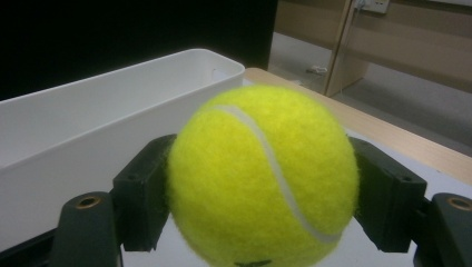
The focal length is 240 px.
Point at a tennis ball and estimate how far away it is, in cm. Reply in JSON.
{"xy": [263, 183], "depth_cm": 6.6}
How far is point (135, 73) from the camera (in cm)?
28.0
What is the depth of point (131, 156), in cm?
22.2
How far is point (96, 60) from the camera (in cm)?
100.2
